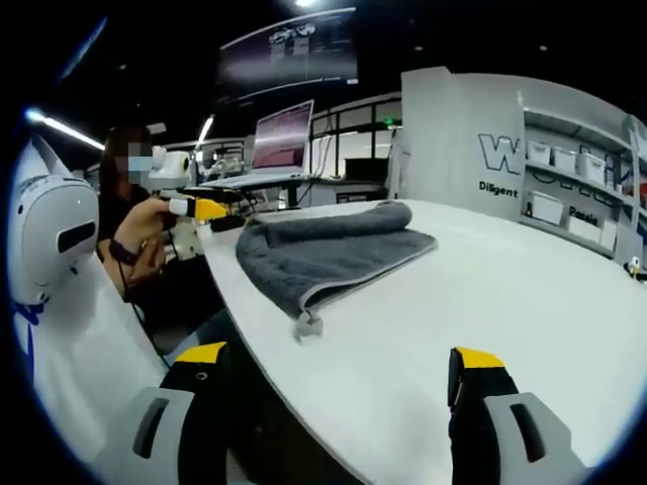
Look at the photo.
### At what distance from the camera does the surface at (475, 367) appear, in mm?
About 73 mm.

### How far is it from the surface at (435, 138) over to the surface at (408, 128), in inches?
About 17.5 in.

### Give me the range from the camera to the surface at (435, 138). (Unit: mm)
About 2413 mm.

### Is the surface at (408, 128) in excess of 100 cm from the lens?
Yes.

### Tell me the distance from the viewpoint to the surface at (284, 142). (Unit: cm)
About 65.4 cm.

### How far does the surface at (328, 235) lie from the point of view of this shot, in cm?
About 40.0 cm.

